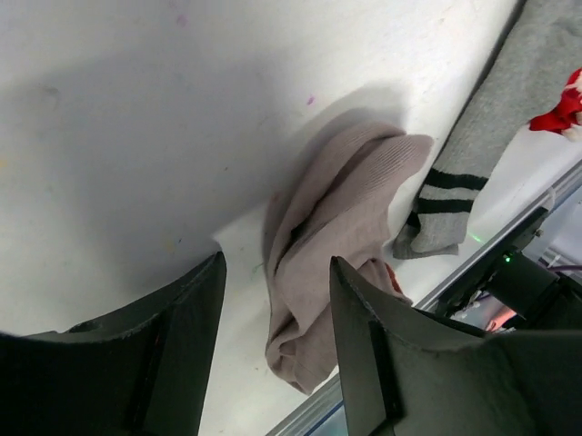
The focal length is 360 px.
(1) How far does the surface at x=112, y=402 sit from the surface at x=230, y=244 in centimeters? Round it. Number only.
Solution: 9
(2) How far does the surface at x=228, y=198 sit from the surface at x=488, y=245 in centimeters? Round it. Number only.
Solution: 38
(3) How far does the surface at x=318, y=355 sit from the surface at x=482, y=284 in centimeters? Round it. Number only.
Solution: 31
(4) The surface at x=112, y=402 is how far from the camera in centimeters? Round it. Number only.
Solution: 6
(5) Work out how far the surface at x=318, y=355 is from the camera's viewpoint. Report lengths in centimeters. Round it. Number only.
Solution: 20
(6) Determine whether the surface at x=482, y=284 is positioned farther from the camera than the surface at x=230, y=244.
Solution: yes
